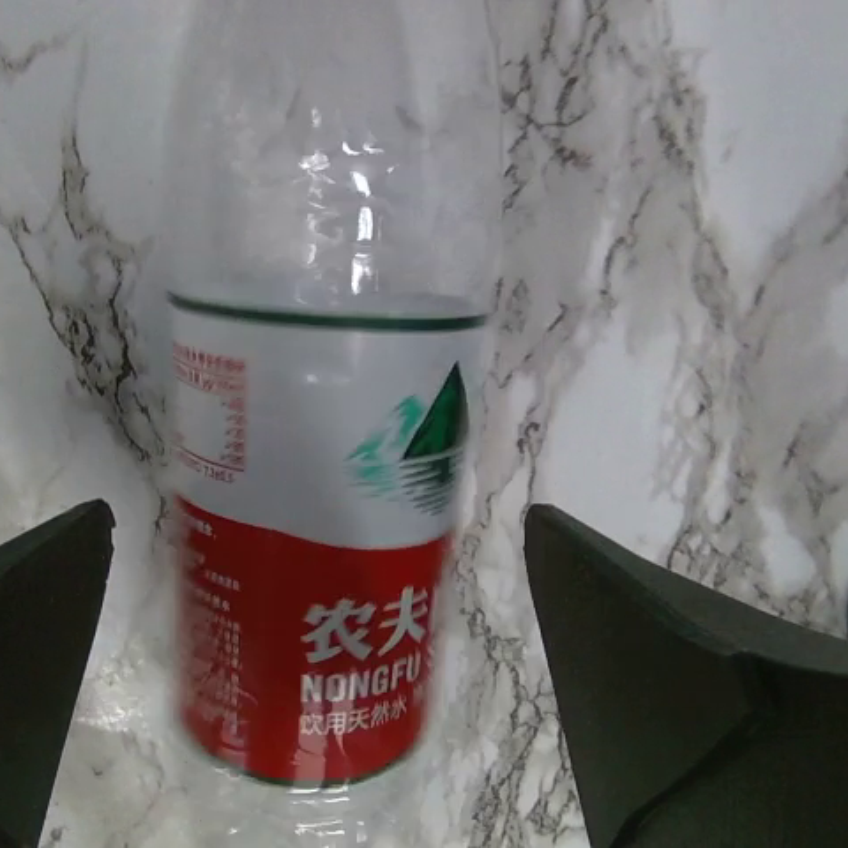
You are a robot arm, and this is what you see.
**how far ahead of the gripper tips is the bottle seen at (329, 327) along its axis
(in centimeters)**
0.7

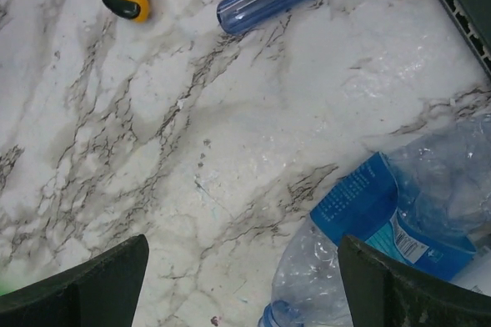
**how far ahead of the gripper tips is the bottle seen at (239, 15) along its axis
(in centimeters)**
15.3

